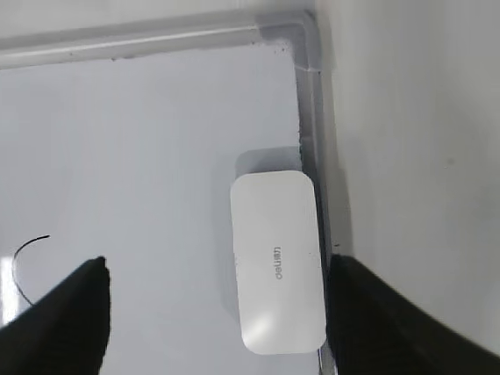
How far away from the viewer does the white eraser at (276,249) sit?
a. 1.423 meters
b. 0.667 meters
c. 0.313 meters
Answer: c
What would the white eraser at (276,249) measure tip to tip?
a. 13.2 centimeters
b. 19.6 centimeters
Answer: a
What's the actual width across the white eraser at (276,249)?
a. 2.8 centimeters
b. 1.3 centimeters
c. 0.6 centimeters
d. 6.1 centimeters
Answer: d
